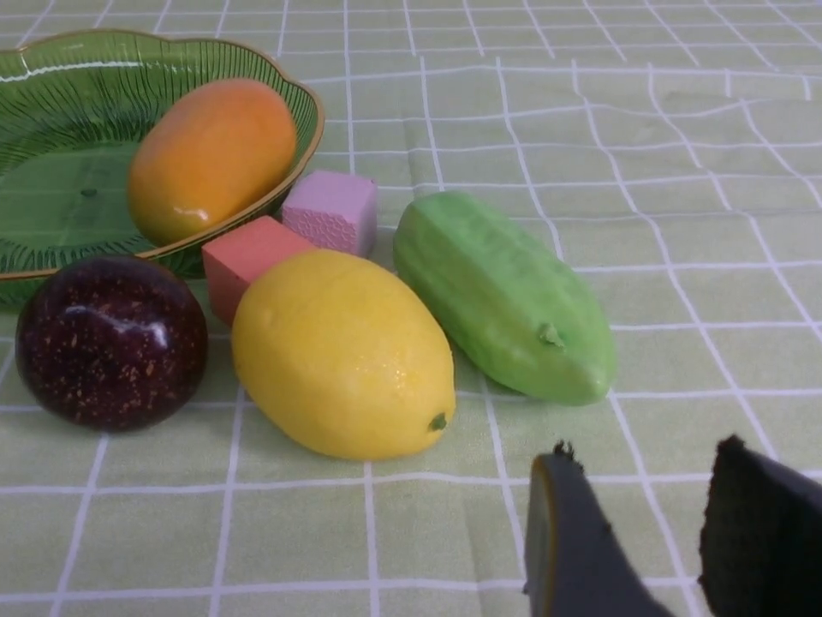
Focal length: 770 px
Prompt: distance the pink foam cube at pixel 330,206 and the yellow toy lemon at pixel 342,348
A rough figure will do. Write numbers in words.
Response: four inches

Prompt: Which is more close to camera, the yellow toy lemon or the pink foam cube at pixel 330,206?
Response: the yellow toy lemon

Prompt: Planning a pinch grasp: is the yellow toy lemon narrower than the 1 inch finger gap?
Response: no

